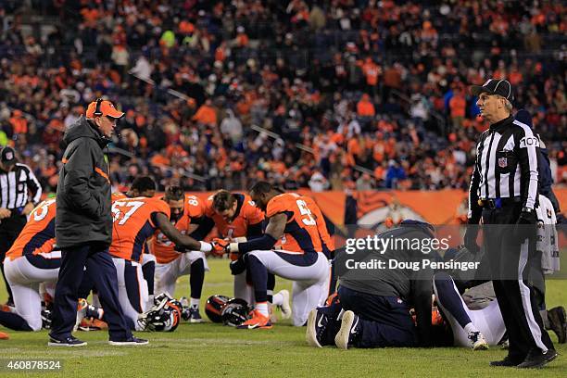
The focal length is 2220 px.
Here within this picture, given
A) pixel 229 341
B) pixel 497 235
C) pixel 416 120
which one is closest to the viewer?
pixel 497 235

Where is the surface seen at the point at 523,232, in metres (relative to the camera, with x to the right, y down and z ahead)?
(1.53, 0.28, 14.16)

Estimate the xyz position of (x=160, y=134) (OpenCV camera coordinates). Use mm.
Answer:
(-2756, -1217, 49812)

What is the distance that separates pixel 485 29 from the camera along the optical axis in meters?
61.8

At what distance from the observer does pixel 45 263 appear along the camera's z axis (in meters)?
19.3

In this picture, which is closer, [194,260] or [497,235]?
[497,235]

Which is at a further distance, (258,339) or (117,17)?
(117,17)

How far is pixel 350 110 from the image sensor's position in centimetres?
5512

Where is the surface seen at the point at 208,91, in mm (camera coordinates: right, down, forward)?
(-1869, -2449, 55594)

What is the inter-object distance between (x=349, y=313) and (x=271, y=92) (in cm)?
3921

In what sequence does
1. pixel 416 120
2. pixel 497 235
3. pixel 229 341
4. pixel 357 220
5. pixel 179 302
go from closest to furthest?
pixel 497 235, pixel 229 341, pixel 179 302, pixel 357 220, pixel 416 120

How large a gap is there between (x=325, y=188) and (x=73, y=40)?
1310cm

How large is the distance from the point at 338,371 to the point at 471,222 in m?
1.76

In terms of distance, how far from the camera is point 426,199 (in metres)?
44.7

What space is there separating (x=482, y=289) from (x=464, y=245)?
85.5 inches

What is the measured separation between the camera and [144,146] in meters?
48.9

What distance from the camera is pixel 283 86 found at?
56469 mm

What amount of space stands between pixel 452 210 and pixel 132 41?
53.7ft

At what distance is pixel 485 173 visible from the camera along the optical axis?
576 inches

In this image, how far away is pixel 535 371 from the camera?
13914mm

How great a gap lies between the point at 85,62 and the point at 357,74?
23.8 feet

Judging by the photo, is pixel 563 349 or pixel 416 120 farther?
pixel 416 120

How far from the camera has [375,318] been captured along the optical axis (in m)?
16.7
